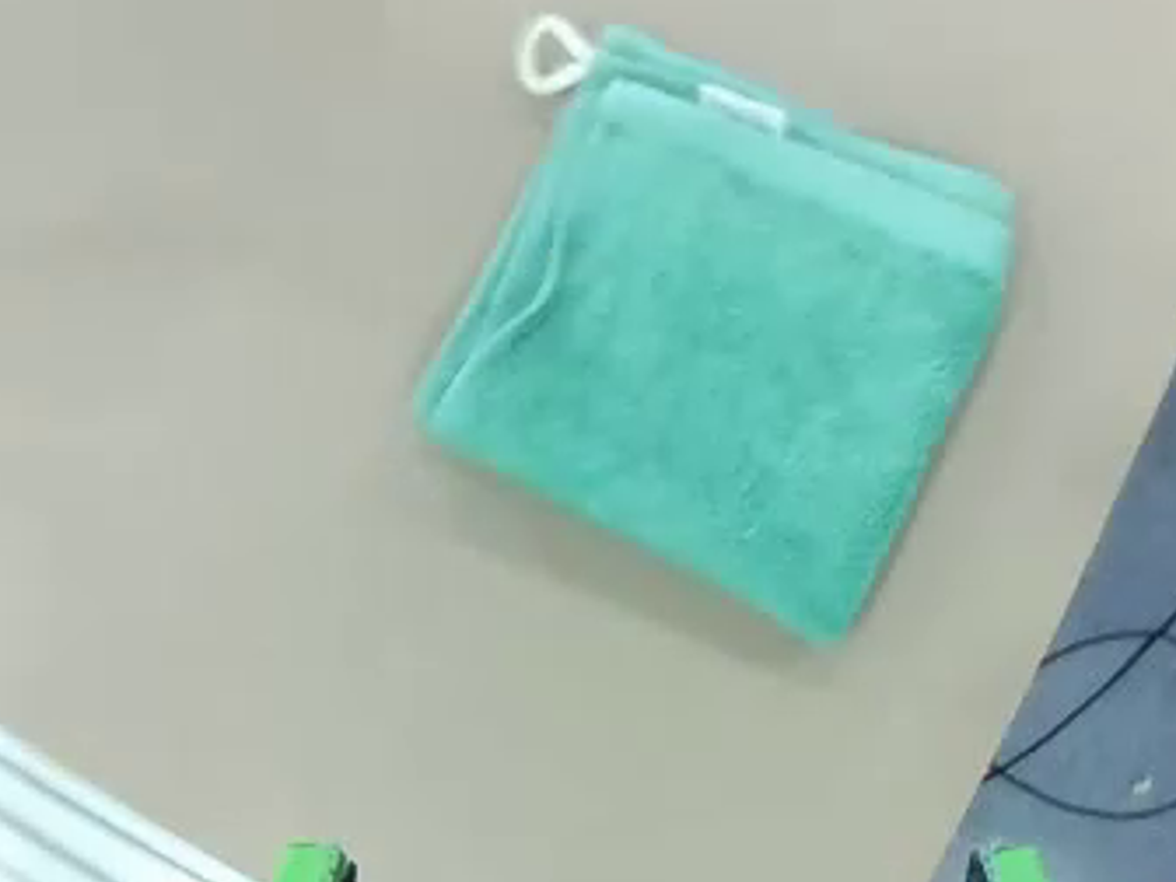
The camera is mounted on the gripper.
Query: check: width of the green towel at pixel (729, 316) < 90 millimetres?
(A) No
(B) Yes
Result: A
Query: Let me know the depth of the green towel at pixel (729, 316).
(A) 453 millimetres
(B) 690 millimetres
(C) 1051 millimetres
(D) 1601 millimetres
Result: A
